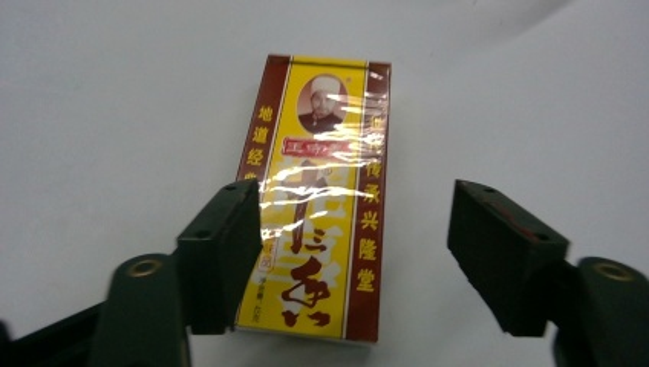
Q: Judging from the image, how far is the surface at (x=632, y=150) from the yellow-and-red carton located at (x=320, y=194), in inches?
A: roughly 6.3 in
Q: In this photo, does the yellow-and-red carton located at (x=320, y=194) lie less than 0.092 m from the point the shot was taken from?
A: no
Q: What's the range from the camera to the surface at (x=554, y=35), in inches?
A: roughly 7.7 in
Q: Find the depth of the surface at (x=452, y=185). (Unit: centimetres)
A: roughly 15.7 cm
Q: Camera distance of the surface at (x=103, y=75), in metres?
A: roughly 0.188 m
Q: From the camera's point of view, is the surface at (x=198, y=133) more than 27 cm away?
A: no
